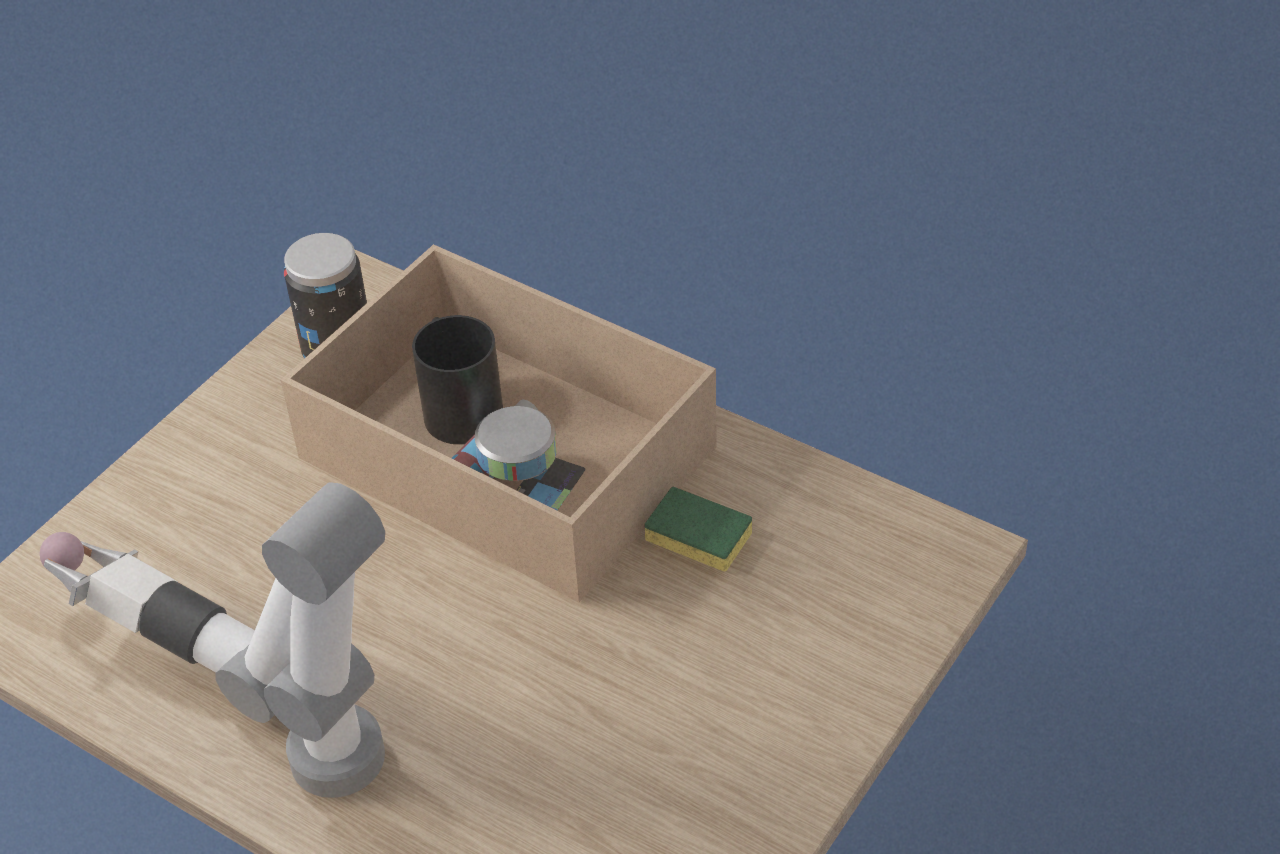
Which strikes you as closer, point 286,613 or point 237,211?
point 286,613

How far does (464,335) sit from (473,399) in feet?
0.28

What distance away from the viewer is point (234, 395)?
221.9 cm

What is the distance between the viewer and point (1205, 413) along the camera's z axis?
10.552 ft

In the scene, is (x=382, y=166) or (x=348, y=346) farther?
(x=382, y=166)

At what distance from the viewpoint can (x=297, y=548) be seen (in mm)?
1547

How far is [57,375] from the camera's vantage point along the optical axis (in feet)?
11.08

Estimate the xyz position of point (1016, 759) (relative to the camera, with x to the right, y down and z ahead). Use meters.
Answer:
(0.532, 0.470, 2.754)

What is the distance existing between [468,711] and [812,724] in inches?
13.16

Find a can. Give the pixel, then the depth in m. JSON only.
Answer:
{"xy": [515, 443], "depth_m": 2.032}

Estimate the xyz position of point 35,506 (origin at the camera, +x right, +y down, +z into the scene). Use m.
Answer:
(-0.981, 0.129, 3.161)

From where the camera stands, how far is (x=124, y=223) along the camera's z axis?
12.011ft

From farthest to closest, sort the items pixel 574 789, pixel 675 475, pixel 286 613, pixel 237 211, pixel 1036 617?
pixel 237 211, pixel 1036 617, pixel 675 475, pixel 574 789, pixel 286 613

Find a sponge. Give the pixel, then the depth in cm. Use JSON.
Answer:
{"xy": [698, 528], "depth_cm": 201.9}

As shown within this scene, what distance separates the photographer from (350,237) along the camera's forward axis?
3609 mm

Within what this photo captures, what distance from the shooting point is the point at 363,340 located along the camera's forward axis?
84.68 inches

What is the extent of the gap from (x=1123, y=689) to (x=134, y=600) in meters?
1.54

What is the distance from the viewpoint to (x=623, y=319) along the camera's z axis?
342.6 cm

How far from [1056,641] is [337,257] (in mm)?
1308
